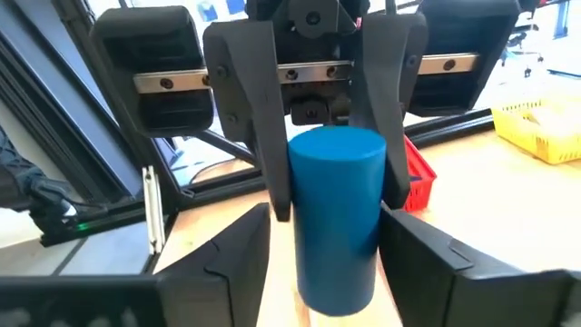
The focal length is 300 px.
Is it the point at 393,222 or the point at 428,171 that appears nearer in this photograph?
the point at 393,222

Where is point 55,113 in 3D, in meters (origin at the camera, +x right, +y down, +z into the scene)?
(-1.681, -0.351, 2.034)

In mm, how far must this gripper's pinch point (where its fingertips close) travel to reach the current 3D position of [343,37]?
77

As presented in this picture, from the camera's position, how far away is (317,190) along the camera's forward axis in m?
0.09

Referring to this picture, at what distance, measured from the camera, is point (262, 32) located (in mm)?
115

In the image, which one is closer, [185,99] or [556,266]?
[185,99]

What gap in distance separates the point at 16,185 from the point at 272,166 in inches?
23.27

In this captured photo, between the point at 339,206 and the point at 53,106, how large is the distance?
8.511 ft

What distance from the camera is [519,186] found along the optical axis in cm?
40.9

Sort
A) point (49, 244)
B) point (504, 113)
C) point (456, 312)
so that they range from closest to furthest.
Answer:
point (456, 312) → point (504, 113) → point (49, 244)

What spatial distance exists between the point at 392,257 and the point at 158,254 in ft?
1.56

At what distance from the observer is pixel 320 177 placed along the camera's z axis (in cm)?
8.6

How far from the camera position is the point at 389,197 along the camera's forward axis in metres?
0.11

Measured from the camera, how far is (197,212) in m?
0.56

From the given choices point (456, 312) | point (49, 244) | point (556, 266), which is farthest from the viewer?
point (49, 244)

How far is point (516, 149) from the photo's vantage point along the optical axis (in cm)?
48.8

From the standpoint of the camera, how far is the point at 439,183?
45.9cm

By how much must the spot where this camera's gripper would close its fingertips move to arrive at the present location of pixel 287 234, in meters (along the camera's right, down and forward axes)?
(-0.024, 0.087, 0.332)

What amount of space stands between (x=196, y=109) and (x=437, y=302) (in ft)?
0.43

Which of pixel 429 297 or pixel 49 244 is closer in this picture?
pixel 429 297

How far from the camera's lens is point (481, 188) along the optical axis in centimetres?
42.5

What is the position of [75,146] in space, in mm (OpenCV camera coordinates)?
(-1661, -132, 2194)

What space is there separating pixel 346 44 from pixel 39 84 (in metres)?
2.51

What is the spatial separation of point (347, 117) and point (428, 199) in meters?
0.32

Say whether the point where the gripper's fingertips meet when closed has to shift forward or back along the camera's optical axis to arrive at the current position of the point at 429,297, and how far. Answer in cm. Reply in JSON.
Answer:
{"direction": "back", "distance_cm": 4.1}

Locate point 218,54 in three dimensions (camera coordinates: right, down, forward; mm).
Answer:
(-32, -44, 119)

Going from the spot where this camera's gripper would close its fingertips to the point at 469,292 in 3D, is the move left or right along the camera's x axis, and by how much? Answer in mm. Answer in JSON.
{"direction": "right", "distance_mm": 22}
